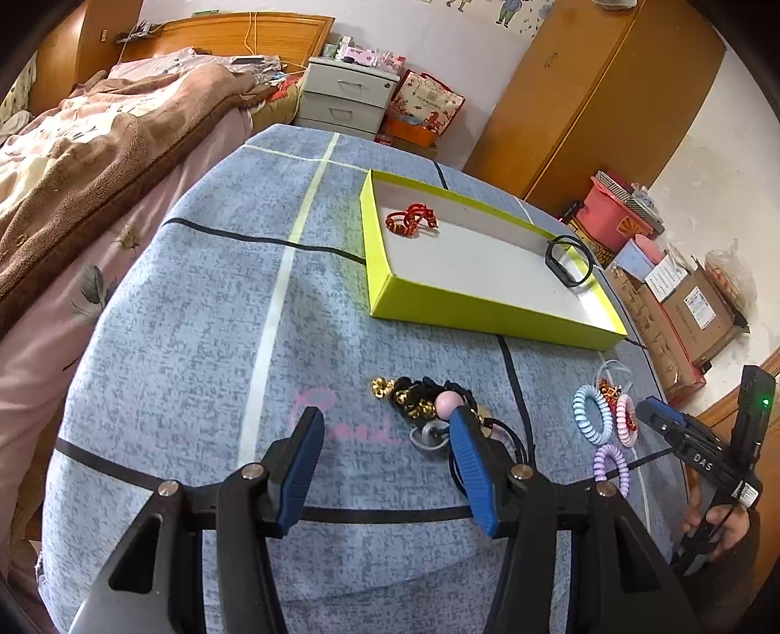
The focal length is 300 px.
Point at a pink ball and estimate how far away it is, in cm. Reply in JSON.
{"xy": [445, 404], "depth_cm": 14.4}
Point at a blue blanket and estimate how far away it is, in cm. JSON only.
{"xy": [223, 333], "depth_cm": 13.8}
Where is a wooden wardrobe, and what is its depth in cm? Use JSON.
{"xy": [599, 122], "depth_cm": 68.4}
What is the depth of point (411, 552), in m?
0.105
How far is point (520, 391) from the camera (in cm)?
18.5
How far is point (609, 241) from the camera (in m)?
0.908
